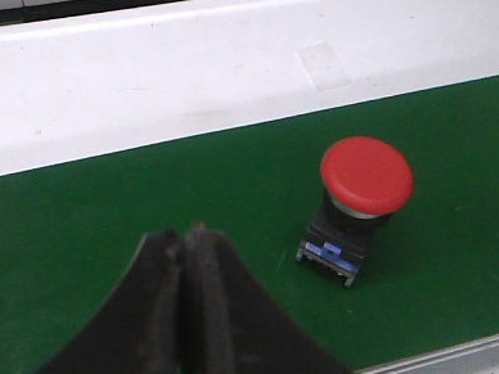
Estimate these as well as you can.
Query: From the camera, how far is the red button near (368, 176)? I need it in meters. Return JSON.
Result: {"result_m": 0.253}
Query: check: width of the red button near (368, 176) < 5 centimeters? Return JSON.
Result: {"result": true}
